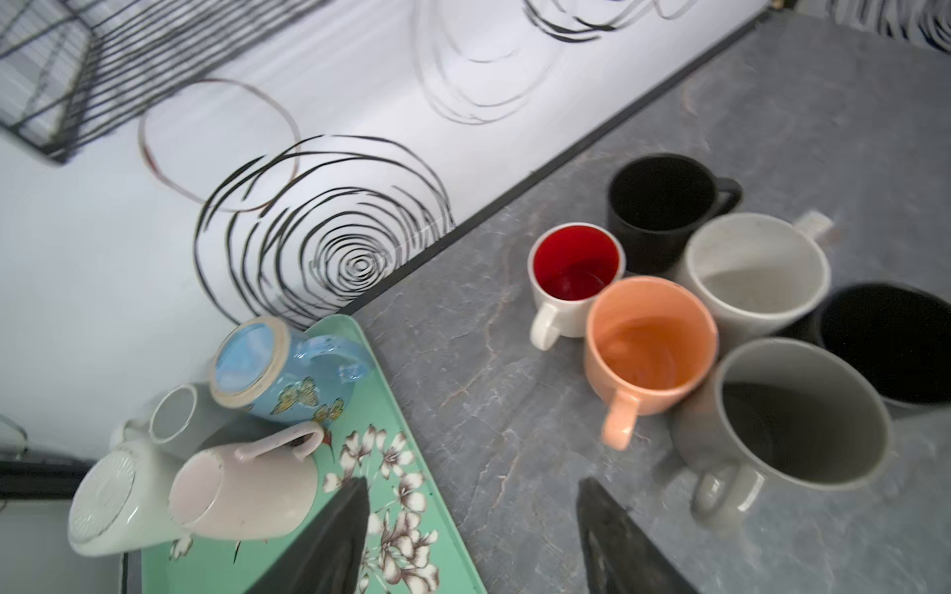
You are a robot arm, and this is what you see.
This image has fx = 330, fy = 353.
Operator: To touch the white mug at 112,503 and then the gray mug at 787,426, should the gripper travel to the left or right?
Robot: Right.
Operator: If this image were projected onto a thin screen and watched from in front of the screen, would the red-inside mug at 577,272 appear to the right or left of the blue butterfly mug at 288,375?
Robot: Right.
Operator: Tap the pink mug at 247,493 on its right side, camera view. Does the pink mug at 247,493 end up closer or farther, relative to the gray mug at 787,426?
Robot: Farther.
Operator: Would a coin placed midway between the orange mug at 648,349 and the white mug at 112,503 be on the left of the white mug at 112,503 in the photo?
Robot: No.
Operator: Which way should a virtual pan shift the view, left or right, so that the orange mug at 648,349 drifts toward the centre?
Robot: Right.
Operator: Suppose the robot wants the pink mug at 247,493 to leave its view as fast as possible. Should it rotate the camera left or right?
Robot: Right.
